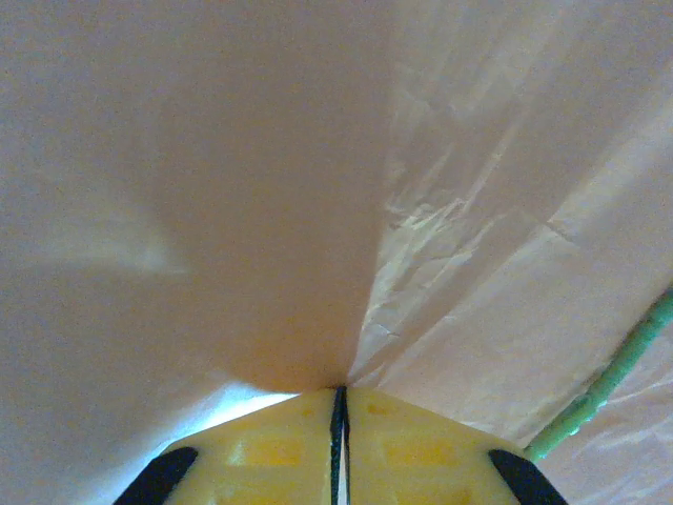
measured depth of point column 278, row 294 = 7.4 centimetres
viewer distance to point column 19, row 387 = 7.0 centimetres
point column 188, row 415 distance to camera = 8.4 centimetres
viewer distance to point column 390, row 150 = 6.5 centimetres
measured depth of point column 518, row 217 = 7.9 centimetres
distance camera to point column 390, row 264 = 7.7 centimetres
